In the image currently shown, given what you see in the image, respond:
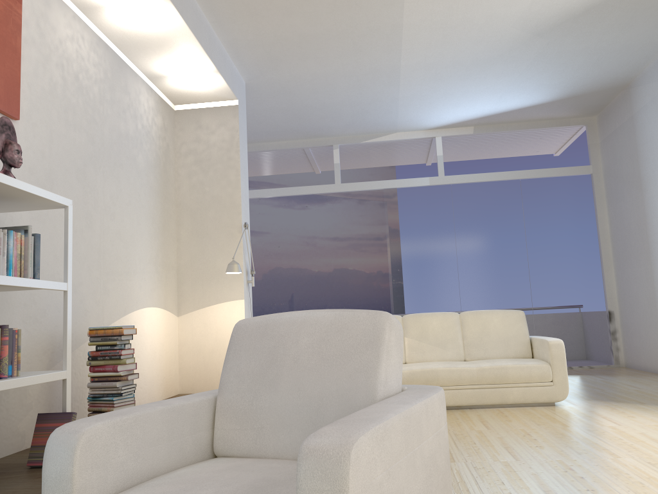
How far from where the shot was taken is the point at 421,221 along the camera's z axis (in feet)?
27.5

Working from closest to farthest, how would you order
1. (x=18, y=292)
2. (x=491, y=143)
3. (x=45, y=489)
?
(x=45, y=489) → (x=18, y=292) → (x=491, y=143)

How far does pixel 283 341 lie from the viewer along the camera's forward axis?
1.98 m

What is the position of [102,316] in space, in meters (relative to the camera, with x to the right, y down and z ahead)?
(-1.73, 0.53, 4.35)

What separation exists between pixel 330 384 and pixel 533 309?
22.7 ft

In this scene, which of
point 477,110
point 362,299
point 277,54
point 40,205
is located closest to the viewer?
point 40,205

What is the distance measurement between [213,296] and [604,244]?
556 cm

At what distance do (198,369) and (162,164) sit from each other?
6.92ft

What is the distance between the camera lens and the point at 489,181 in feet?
27.4

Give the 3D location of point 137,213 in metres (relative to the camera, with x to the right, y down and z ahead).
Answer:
(-1.71, -0.30, 5.10)

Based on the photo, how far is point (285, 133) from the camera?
8.35 m

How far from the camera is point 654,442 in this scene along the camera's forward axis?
135 inches

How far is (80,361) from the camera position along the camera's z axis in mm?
3996

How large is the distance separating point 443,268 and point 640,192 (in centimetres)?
269

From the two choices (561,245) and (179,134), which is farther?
(561,245)

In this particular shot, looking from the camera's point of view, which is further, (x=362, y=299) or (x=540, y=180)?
(x=362, y=299)

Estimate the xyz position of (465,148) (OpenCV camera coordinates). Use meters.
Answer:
(2.22, -1.60, 9.25)

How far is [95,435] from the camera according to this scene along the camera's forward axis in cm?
155

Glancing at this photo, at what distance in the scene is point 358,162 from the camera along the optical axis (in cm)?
976

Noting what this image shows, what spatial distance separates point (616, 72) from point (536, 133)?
1943 millimetres

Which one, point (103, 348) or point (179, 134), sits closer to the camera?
point (103, 348)

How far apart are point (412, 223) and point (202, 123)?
11.7 ft

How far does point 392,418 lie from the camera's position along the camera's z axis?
1.41 m
